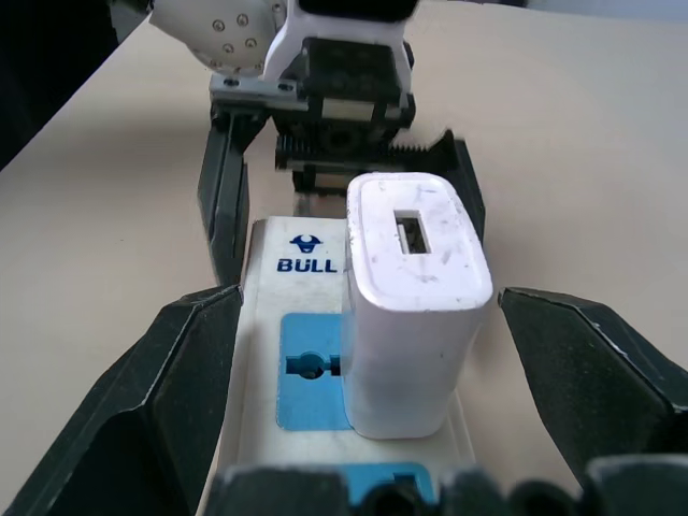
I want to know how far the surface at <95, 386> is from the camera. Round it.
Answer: Roughly 6 cm.
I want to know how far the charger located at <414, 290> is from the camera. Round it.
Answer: Roughly 8 cm.
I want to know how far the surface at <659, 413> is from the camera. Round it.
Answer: Roughly 6 cm.
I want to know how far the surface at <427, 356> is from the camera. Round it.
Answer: Roughly 8 cm.
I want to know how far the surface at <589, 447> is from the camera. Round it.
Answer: Roughly 7 cm.
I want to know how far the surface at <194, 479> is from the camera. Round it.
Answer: Roughly 7 cm.
